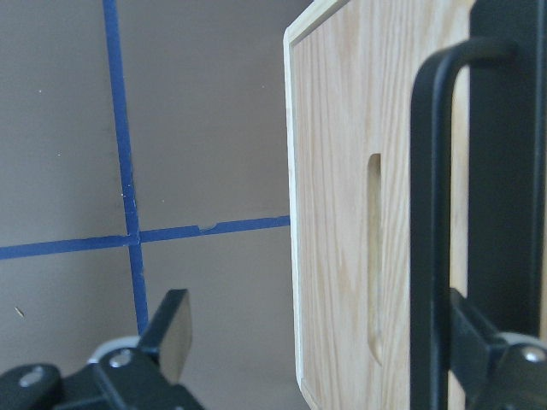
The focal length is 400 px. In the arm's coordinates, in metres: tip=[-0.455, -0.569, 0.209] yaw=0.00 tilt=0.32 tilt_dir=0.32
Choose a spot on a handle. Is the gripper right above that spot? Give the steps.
Handle: pixel (436, 79)
Spot straight below the gripper: (229, 225)
Offset right in the picture ≈ 0.029 m
Offset up in the picture ≈ 0.080 m
Picture right, in the arm's axes = (cos(yaw), sin(yaw)) = (cos(0.00), sin(0.00)) = (1.000, 0.000)
Picture up, in the arm's axes = (-sin(yaw), cos(yaw)) = (0.000, 1.000)
Move = offset right × picture right + offset up × picture up = 0.029 × (1.000, 0.000) + 0.080 × (0.000, 1.000) = (0.029, 0.080) m
Target = tip + move = (-0.455, -0.569) + (0.029, 0.080) = (-0.426, -0.489) m
Length of the move = √(0.029² + 0.080²) = 0.085 m
Lined up (within 0.02 m)? 0.085 ≥ 0.02, so no
